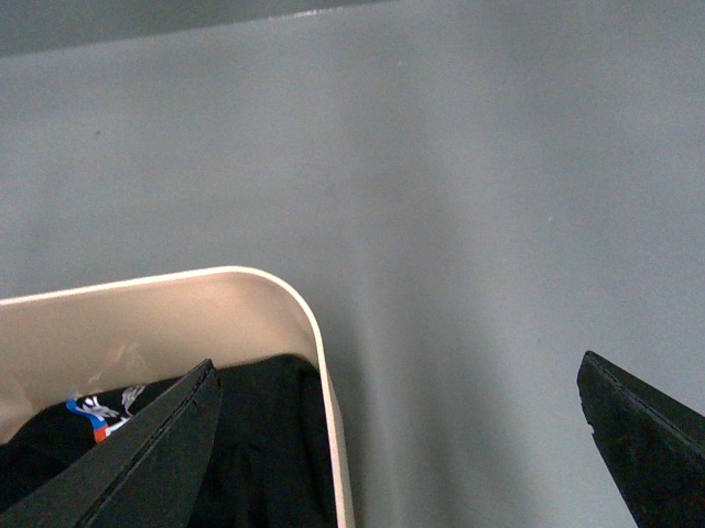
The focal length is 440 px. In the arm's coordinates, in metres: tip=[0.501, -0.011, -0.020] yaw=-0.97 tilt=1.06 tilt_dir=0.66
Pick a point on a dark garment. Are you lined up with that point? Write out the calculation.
Dark garment: pixel (268, 477)
Going straight down, the gripper lands at: (397, 485)
Error right in the picture ~ -0.089 m
Error up in the picture ~ -0.003 m
Picture right, in the arm's axes = (cos(yaw), sin(yaw)) = (cos(-0.97), sin(-0.97)) = (0.565, -0.825)
Picture up, in the arm's axes = (-sin(yaw), cos(yaw)) = (0.825, 0.565)
Move = error right * picture right + error up * picture up = -0.089 * (0.565, -0.825) + (-0.003) * (0.825, 0.565) = (-0.053, 0.072) m
New position = tip + move = (0.501, -0.011) + (-0.053, 0.072) = (0.448, 0.061) m
Length of the move = sqrt((-0.053)**2 + 0.072**2) = 0.089 m
Lined up (within 0.02 m)? 0.089 >= 0.02, so no
